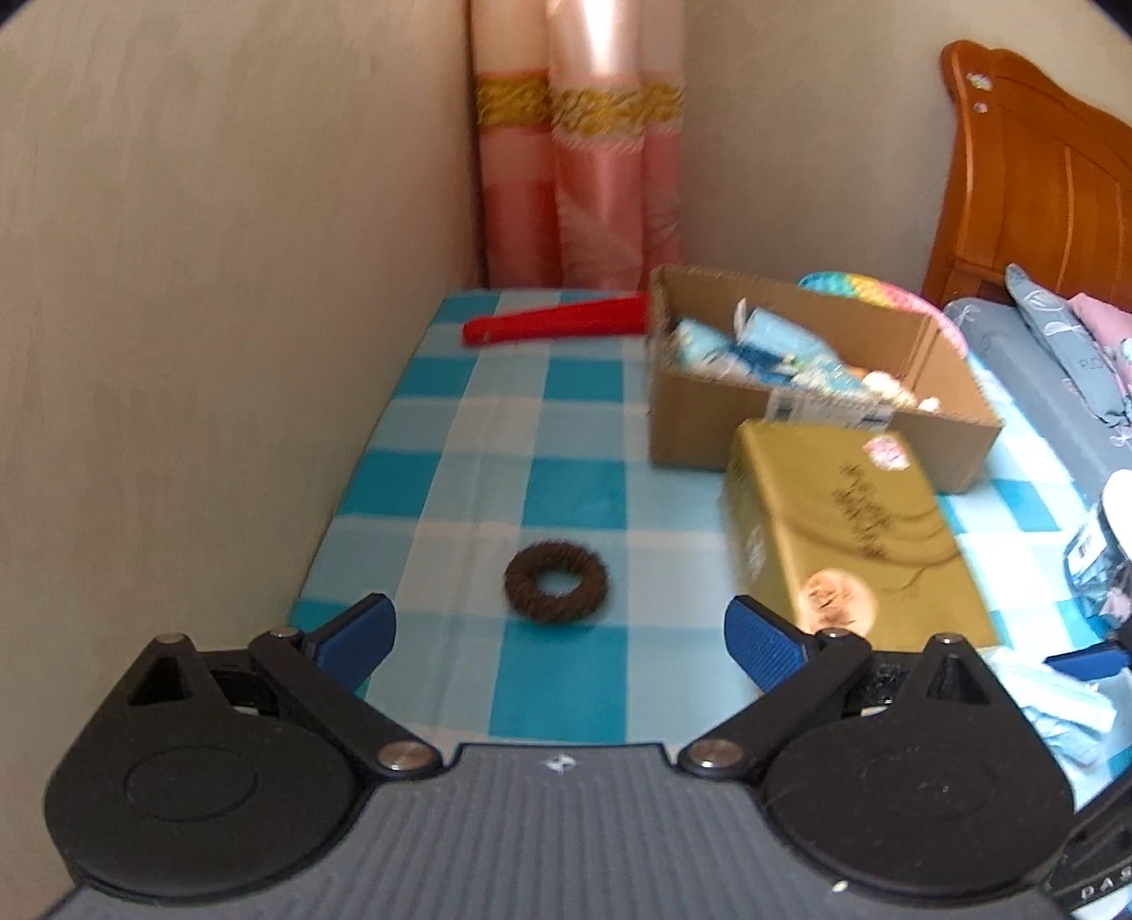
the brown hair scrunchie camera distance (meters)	0.24
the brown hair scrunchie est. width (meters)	0.05
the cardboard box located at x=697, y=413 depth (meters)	0.27
